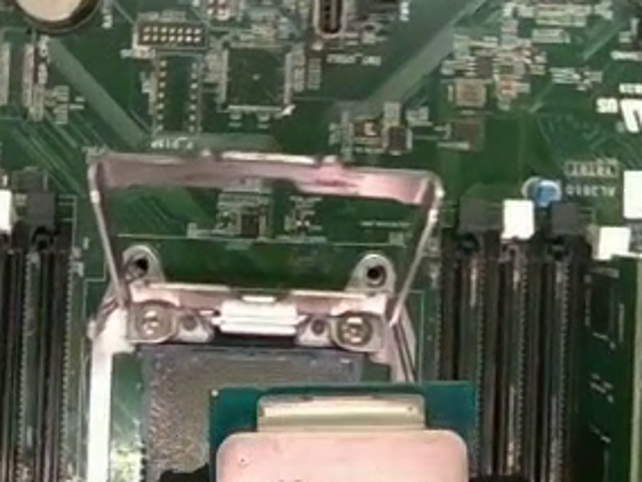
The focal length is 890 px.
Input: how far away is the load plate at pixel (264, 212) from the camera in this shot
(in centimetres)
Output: Close to 21.4 cm.
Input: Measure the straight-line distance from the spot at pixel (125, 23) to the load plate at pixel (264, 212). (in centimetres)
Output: It's about 5.7 cm.
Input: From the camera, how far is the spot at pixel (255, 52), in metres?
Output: Maybe 0.212 m.
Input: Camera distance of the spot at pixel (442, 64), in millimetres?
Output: Close to 215 mm.
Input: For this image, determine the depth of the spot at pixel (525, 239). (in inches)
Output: I'd estimate 8.1 in.
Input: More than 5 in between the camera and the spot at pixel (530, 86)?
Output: yes
